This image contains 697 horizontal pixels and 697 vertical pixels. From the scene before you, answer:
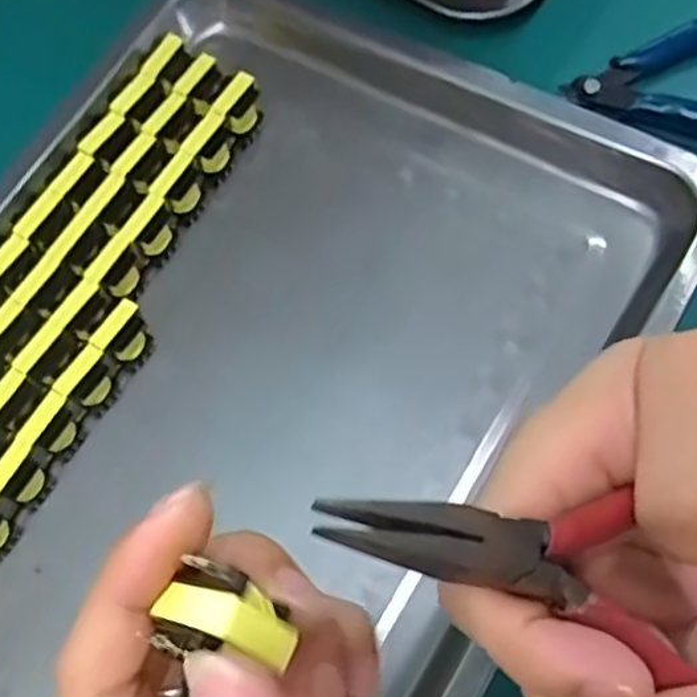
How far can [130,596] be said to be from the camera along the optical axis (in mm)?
156

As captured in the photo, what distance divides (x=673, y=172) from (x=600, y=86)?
0.07 meters

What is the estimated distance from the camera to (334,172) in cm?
41.4

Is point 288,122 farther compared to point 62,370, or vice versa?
point 288,122

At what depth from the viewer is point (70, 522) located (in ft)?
1.09

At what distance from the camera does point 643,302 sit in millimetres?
363

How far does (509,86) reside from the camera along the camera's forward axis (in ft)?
1.31

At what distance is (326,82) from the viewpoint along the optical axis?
432mm

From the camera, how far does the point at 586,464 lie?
0.19 meters

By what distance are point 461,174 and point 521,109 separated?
1.48 inches

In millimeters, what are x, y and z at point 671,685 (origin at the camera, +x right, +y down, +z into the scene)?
(67, 71, 162)

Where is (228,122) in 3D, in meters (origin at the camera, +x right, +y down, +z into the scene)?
(-0.055, -0.098, 0.401)

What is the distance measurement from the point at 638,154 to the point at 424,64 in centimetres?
10.7

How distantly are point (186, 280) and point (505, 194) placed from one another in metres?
0.15

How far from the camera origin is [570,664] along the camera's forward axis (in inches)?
6.14

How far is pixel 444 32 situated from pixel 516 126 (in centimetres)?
6.4

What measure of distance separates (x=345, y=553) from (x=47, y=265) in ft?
0.58

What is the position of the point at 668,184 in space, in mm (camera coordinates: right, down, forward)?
(137, -66, 372)
